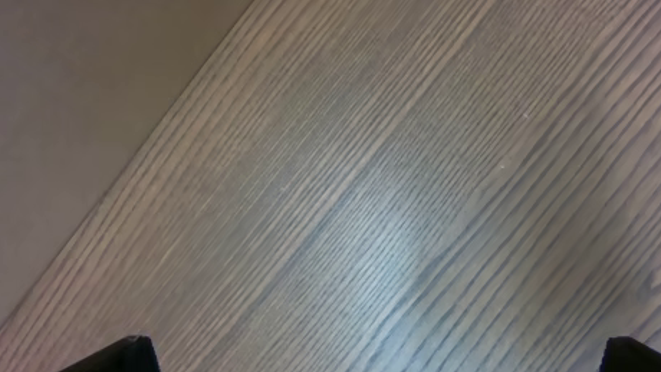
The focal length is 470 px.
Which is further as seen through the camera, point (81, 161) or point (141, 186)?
point (141, 186)

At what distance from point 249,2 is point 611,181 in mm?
317

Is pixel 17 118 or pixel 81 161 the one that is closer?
pixel 17 118

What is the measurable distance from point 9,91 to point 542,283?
365 mm

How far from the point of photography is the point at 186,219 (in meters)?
0.395

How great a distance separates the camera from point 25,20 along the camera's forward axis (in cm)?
28.3

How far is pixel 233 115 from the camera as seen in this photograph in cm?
39.5

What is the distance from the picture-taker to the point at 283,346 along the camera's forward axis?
0.358 metres

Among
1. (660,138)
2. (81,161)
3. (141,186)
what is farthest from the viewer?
(141,186)

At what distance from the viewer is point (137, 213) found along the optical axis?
409 millimetres

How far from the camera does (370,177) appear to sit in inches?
13.99

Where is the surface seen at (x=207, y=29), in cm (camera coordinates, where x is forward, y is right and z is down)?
(38.9, -9.8, -12.7)

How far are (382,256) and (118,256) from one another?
0.746 ft

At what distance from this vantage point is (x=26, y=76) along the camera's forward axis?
30.5 cm

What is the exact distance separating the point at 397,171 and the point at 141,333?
0.248 metres

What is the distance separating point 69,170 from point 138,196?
0.055m

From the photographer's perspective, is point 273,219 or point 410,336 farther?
point 273,219

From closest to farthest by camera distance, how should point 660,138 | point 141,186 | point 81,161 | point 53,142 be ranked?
point 660,138, point 53,142, point 81,161, point 141,186

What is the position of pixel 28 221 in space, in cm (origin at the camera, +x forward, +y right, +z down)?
(38.2, -23.4, 2.8)

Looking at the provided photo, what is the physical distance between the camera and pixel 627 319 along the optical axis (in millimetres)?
293

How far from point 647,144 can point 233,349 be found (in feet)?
1.114

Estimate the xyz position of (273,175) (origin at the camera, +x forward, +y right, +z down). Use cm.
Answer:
(37.8, -4.4, -0.8)

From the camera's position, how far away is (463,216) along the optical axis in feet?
1.089
